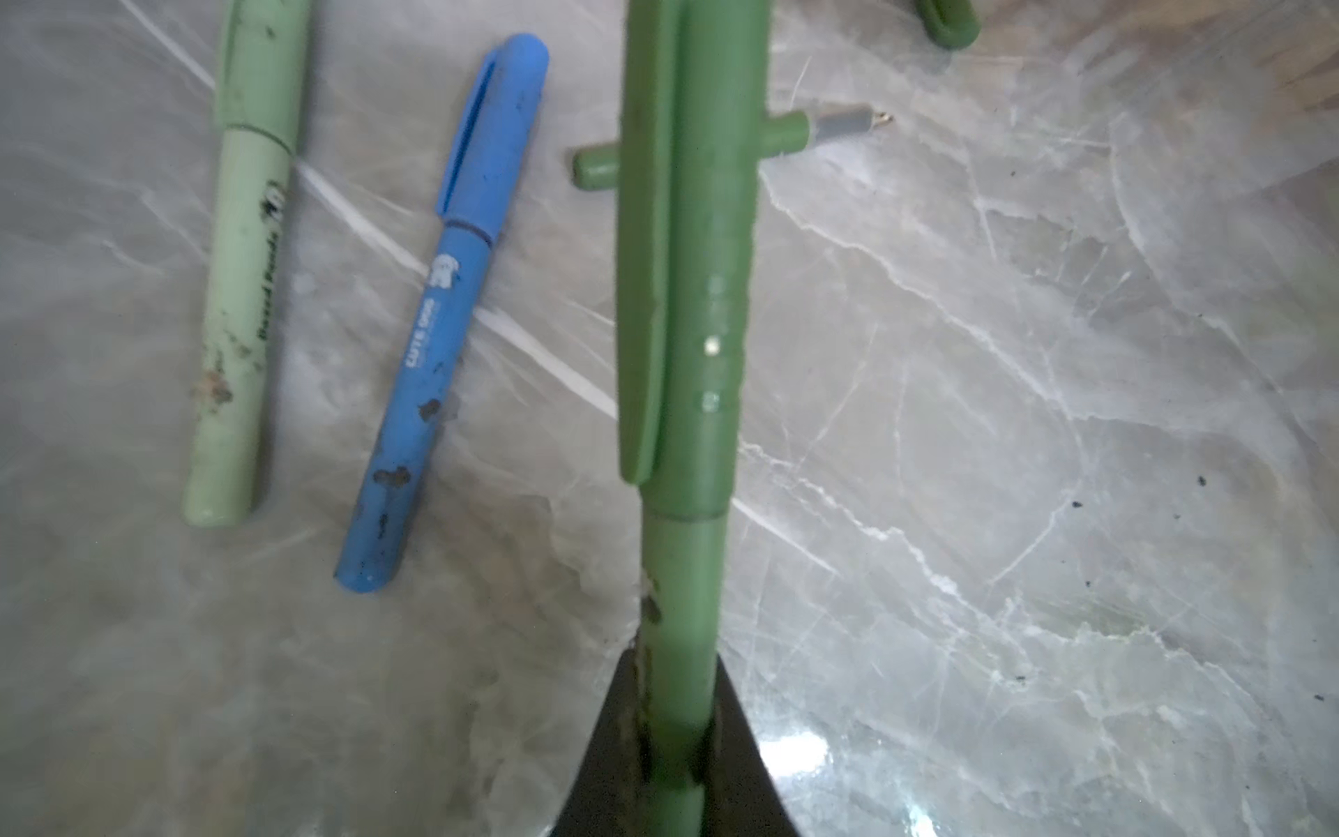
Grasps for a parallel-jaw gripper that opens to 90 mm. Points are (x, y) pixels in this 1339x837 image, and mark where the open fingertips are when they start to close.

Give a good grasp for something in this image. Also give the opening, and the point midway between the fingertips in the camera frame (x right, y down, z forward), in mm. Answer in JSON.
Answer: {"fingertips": [[385, 264], [525, 310]], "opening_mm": 34, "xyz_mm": [-54, -30, 121]}

